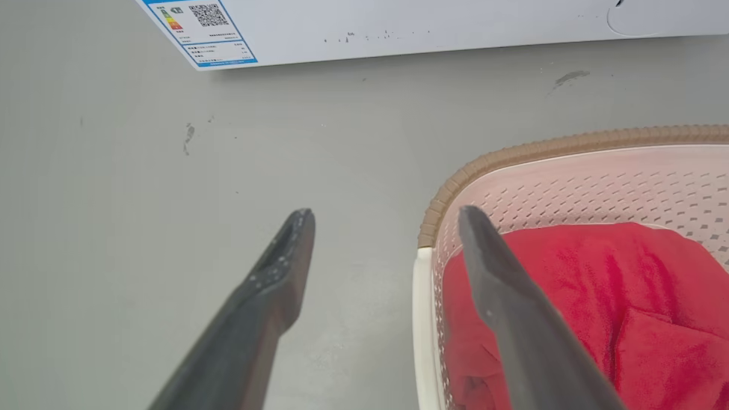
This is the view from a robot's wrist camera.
> Quick one: depth of the spot at column 160, row 126? Report lengths in cm. Leave out the unit.
50.2
> Depth-wise, how much farther is the spot at column 266, row 203 than the spot at column 502, row 310? Report lengths in cm. Leave out the unit.
37.0
> How far is the spot at column 715, row 304 from me, looking through this camera? Report lengths in cm. Leave out the unit.
27.5
> What's the depth of the spot at column 411, row 221 in this frame? Report lengths in cm. Leave out the unit.
39.6
